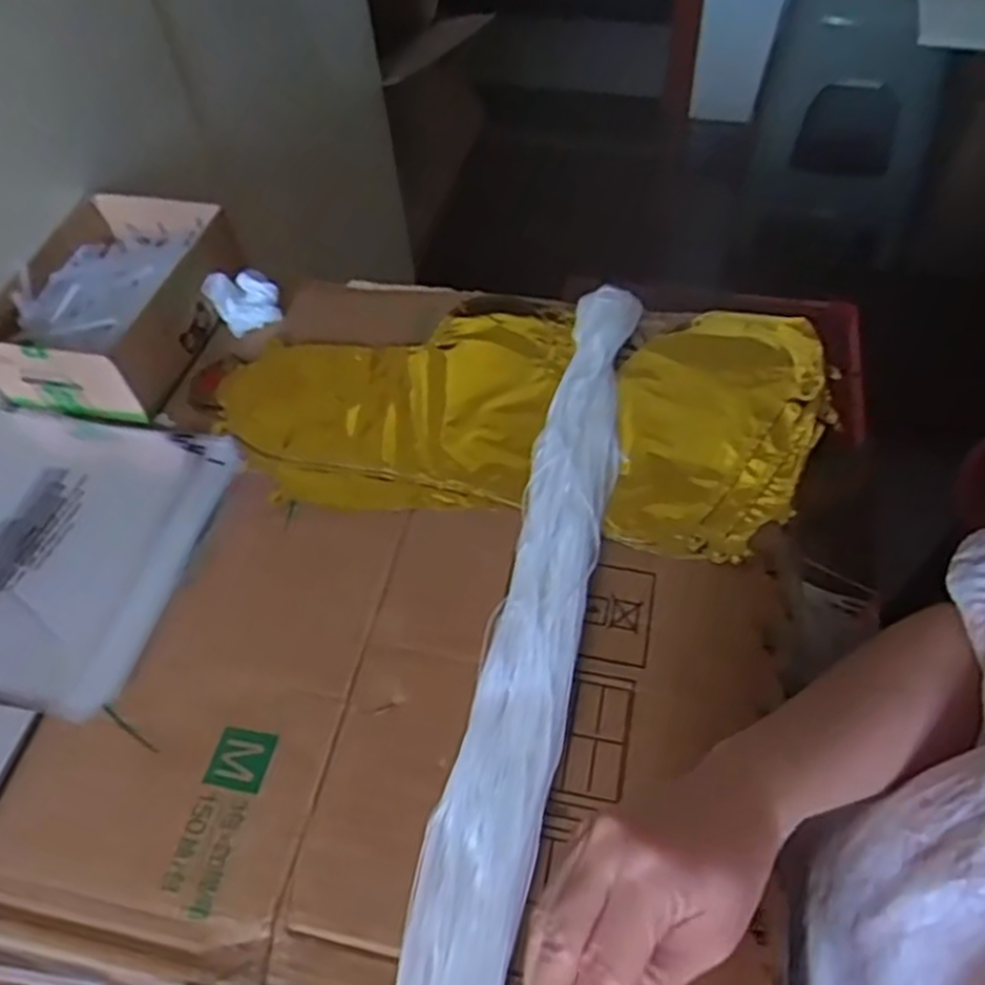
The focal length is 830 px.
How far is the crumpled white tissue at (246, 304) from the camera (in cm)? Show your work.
Endpoints: (202, 293), (279, 293)
Physical size ~ 6.2 cm
Size in pixels = 279 - 202 = 77 px
Depth = focal length * physical size / size in pixels = 830 * 6.2 / 77 = 66.8 cm
